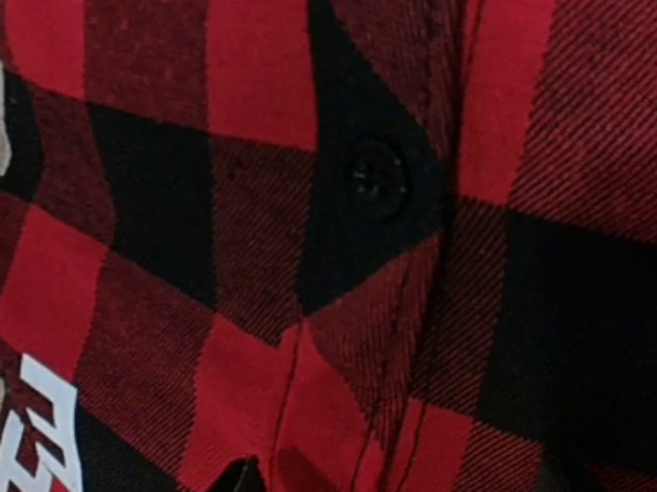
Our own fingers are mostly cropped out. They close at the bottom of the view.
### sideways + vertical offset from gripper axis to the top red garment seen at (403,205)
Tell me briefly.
About 0 millimetres right and 46 millimetres up.

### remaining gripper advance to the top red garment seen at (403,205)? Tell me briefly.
Roughly 15 millimetres ahead of the tips.

